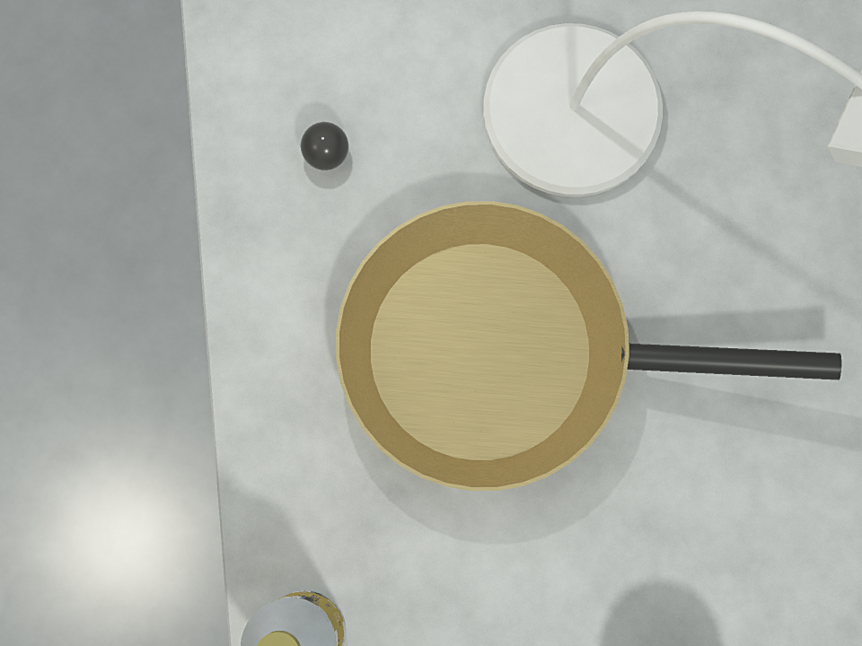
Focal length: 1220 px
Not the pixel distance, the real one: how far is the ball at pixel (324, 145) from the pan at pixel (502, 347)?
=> 8.9 in.
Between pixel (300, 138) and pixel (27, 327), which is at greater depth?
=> Pixel (27, 327).
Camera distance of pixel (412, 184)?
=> 41.9 in.
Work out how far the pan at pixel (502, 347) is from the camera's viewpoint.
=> 40.8 in.
